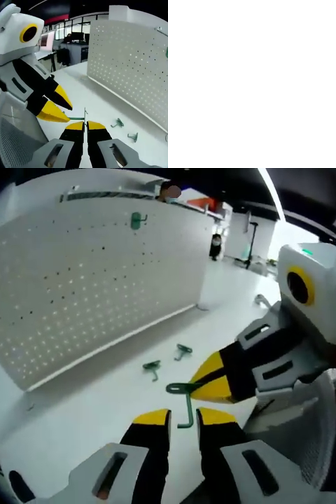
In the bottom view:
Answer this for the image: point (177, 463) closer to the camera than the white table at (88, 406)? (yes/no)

Yes

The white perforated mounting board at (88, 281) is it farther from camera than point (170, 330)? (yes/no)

No

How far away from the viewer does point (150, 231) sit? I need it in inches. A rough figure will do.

Roughly 12 inches

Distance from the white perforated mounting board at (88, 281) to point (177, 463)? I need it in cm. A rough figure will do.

Roughly 38 centimeters

